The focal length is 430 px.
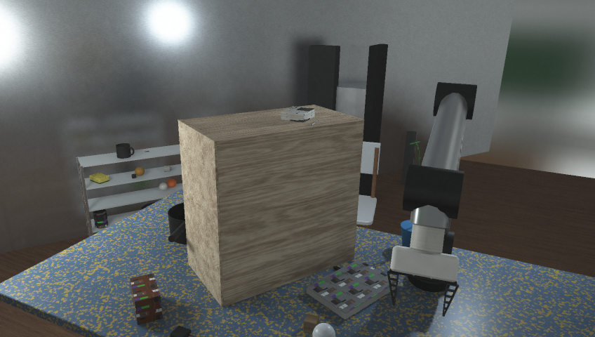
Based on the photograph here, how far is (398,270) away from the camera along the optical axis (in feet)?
2.861

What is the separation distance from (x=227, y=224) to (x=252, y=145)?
0.719ft

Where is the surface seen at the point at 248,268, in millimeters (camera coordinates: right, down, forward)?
(-138, 283, 1229)

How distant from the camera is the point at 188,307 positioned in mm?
1215

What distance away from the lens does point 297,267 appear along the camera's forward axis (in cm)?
133.4

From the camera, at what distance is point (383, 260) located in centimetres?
147.2

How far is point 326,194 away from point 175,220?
0.562 meters

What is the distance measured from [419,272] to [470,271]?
2.161 feet

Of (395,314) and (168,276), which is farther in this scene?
(168,276)

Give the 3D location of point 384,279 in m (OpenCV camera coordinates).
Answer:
(0.267, 0.337, 1.324)

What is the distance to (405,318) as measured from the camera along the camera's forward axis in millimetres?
1189

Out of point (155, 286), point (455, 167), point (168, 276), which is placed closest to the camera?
point (455, 167)

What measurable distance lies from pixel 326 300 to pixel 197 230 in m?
0.427

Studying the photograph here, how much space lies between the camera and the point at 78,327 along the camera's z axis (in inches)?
44.76

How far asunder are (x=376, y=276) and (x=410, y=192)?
0.553 m

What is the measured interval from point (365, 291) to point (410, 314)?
0.448 feet

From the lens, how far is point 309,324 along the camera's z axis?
1116 mm

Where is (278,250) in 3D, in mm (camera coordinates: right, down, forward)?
(-55, 242, 1273)

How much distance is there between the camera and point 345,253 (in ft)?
4.724

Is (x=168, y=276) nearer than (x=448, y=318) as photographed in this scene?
No

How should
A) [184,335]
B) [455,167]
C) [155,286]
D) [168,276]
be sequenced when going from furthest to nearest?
[168,276] > [155,286] > [184,335] > [455,167]
